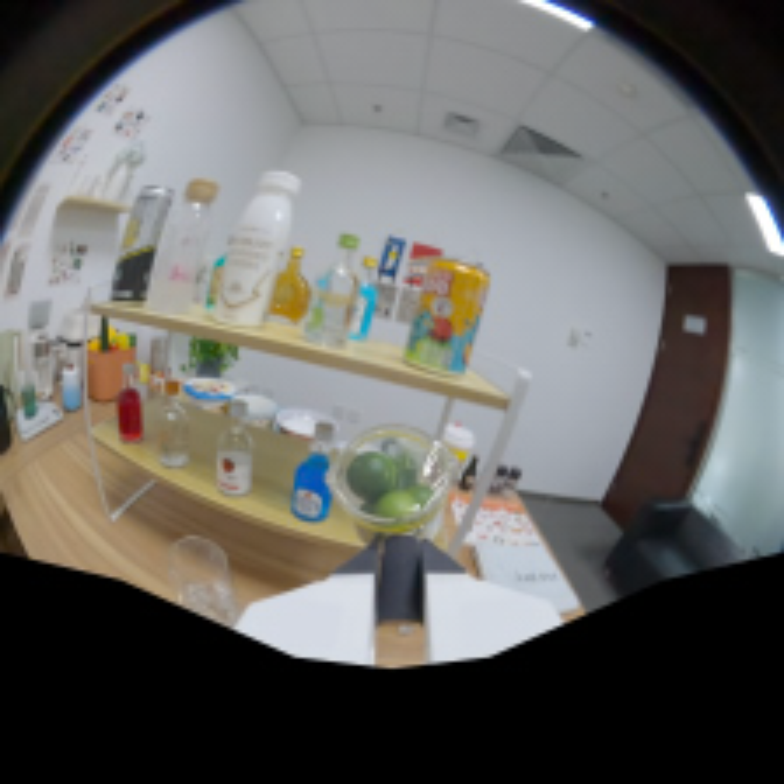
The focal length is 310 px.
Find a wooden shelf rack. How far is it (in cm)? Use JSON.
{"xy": [264, 341], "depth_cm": 21.8}
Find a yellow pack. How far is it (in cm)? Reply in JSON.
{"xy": [446, 316], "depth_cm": 22.6}
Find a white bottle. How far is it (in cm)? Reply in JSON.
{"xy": [260, 246], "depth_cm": 21.6}
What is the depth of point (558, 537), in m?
1.808
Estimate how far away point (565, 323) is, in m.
2.025
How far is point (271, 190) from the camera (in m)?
0.207
